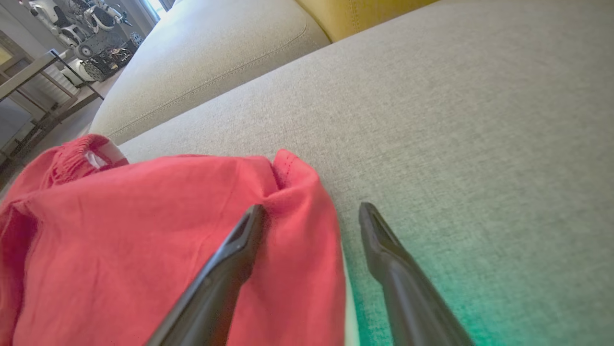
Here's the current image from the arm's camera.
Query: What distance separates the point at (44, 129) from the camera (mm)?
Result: 1990 mm
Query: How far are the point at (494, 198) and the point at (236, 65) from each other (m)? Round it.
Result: 0.45 m
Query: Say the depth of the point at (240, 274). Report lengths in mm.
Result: 81 mm
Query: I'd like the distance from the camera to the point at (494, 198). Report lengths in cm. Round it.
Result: 10 cm
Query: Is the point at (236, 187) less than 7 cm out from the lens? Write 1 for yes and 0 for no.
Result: 0
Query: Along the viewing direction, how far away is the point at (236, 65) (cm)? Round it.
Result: 42 cm
